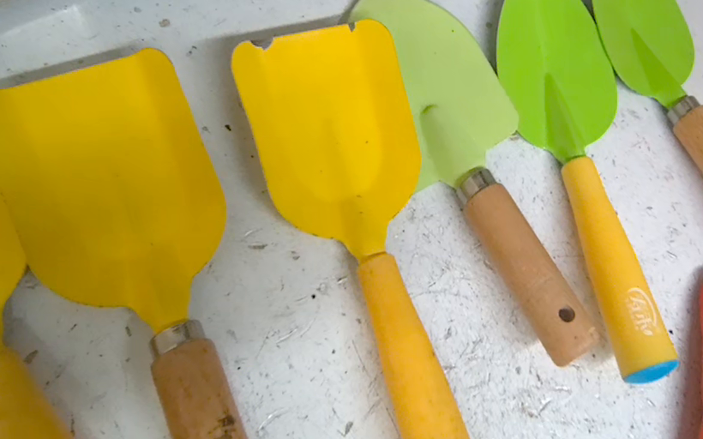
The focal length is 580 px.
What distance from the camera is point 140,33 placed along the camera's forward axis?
27.7 cm

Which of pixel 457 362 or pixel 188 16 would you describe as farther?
pixel 188 16

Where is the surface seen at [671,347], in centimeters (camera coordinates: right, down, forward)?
(14.0, 5.3, 23.2)

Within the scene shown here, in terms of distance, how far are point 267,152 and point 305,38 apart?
0.168 ft

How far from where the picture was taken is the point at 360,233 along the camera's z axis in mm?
259

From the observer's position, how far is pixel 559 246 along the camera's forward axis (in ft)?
0.901

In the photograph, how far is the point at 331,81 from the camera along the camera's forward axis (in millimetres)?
264

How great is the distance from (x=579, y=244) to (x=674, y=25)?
0.489 feet

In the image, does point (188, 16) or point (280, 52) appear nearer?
point (280, 52)

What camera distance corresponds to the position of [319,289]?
25.8 cm

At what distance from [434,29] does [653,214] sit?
15.0 centimetres

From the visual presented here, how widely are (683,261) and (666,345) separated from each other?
0.068m

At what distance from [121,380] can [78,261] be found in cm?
4.5

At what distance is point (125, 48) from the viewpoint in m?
0.275

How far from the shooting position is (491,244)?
0.836 ft

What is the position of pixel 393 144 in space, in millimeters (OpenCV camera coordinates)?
(21, -33, 267)

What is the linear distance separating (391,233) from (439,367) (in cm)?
6.2

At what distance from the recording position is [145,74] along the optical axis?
0.250 metres

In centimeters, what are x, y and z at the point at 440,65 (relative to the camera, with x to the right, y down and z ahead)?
(4.6, -7.3, 28.1)

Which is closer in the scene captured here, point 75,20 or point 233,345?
point 233,345

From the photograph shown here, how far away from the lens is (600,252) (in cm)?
25.7
